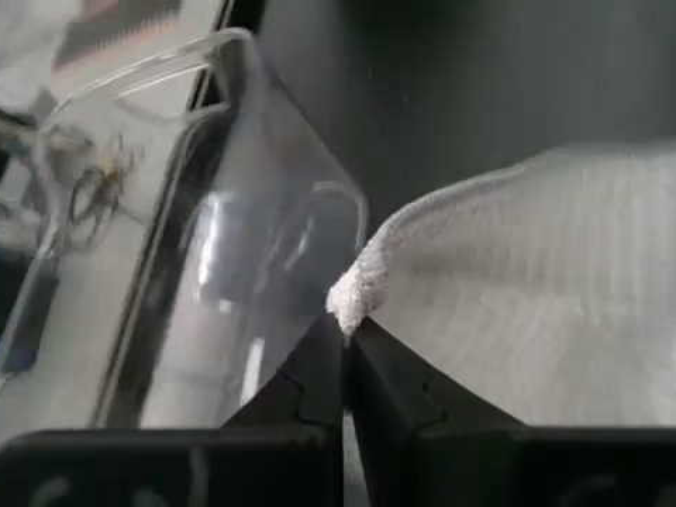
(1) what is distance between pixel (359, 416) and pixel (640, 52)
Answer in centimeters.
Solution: 21.6 cm
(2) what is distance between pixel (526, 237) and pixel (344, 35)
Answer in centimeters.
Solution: 21.0 cm
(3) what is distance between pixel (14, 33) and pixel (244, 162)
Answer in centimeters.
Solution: 537.0 cm
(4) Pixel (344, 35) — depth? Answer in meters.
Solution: 0.321 m
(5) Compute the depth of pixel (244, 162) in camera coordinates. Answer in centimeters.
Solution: 32.0 cm
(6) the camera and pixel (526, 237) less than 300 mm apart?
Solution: yes
